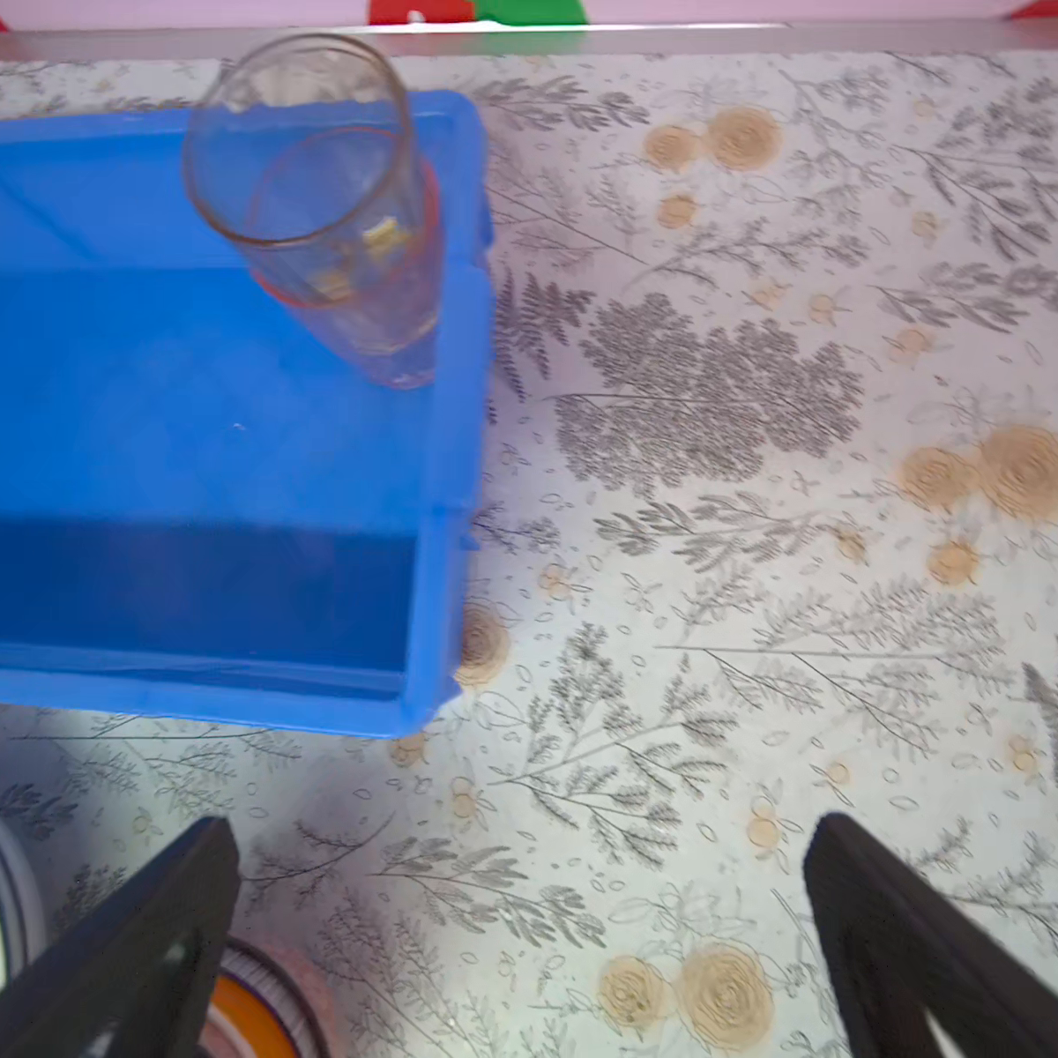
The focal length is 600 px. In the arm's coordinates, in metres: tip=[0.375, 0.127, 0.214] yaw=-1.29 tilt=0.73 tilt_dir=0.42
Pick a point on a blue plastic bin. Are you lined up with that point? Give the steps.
Blue plastic bin: pixel (47, 479)
Going straight down, the gripper lands at: (567, 736)
Gap right in the image ≈ -0.300 m
Gap up in the image ≈ 0.133 m
Image right, in the arm's axes = (cos(yaw), sin(yaw)) = (cos(-1.29), sin(-1.29)) = (0.277, -0.961)
Image up, in the arm's axes = (-sin(yaw), cos(yaw)) = (0.961, 0.277)
Move = gap right · image right + gap up · image up = -0.300 · (0.277, -0.961) + 0.133 · (0.961, 0.277) = (0.045, 0.325) m
New position = tip + move = (0.375, 0.127) + (0.045, 0.325) = (0.420, 0.452) m
Distance to move = √(0.045² + 0.325²) = 0.328 m
Lined up (within 0.02 m)? 0.328 ≥ 0.02, so no
